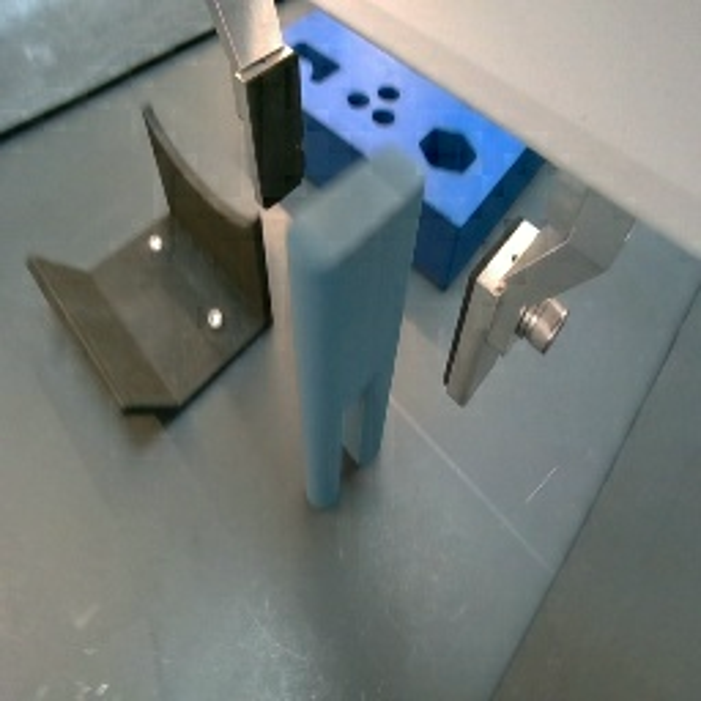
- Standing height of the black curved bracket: 6.1cm
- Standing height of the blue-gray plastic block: 15.0cm
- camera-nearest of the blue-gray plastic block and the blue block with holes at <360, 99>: the blue-gray plastic block
